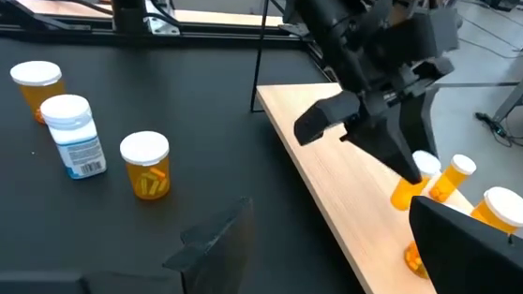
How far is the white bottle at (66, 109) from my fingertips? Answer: 31.6 centimetres
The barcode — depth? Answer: 33.7 centimetres
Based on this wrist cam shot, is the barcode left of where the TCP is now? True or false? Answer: true
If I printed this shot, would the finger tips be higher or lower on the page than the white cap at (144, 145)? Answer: lower
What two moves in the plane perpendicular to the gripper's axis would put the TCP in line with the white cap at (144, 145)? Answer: left by 17.1 centimetres, down by 4.3 centimetres
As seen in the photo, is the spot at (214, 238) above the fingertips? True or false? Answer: false
